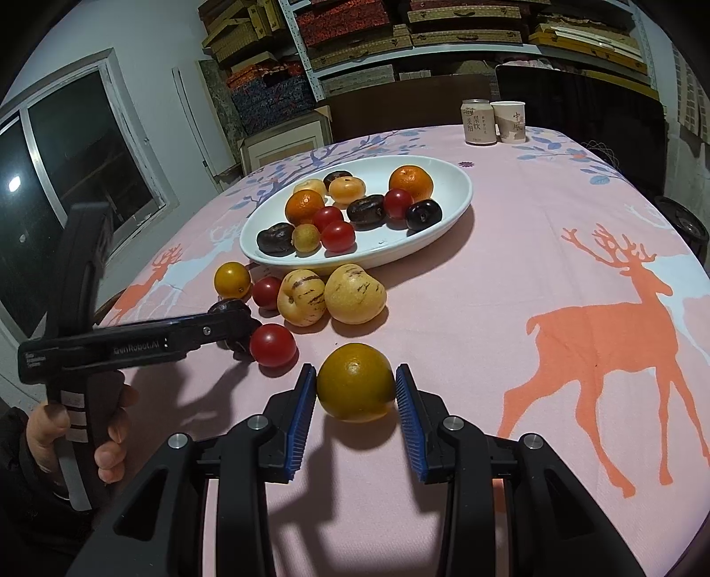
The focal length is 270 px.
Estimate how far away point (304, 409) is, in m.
0.09
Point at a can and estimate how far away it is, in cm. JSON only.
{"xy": [477, 113], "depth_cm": 37.1}
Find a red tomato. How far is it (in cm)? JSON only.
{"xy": [272, 345], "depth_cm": 16.9}
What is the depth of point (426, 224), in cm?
21.8
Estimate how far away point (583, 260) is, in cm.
16.5
